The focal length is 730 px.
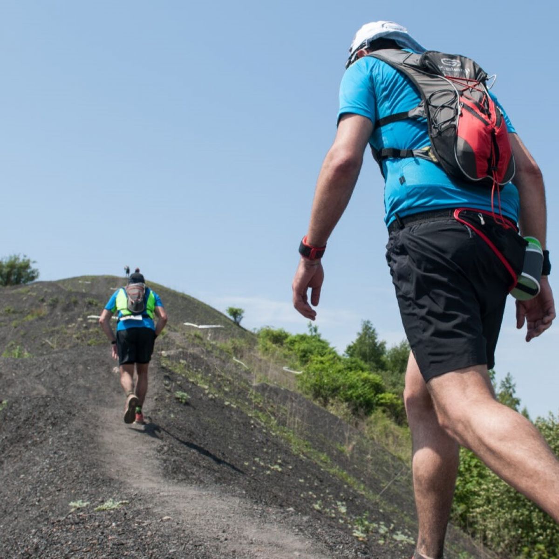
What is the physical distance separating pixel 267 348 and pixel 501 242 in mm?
29501

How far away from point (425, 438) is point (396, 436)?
2167 cm

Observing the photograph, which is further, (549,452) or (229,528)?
(229,528)

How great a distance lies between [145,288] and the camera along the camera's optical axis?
31.8 ft

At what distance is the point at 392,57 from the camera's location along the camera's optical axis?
9.68ft

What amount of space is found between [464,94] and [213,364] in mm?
15366

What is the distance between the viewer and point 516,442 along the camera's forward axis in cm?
212

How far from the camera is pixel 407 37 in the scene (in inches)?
127

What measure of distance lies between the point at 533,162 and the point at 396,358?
1638 inches

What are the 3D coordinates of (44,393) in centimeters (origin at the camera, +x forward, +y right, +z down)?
(1072, -343, 167)

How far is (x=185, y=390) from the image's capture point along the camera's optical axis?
41.4 ft

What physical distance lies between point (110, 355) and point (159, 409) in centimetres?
421

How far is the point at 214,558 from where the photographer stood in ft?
13.5

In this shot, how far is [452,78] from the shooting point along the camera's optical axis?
286 cm

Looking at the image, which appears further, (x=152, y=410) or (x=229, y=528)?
(x=152, y=410)

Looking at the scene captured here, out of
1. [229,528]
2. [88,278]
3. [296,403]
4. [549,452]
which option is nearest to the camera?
[549,452]

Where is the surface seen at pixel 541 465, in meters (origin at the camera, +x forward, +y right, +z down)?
(2.04, 0.73, 0.52)

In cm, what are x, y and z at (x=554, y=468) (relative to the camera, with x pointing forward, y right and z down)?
(203, 76, 52)

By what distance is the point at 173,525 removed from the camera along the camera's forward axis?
479cm

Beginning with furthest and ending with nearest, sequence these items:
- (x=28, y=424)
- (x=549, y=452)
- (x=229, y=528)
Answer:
(x=28, y=424), (x=229, y=528), (x=549, y=452)

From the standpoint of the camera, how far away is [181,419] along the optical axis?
34.8 ft

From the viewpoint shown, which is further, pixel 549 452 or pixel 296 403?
pixel 296 403

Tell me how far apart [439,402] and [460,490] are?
47.4ft
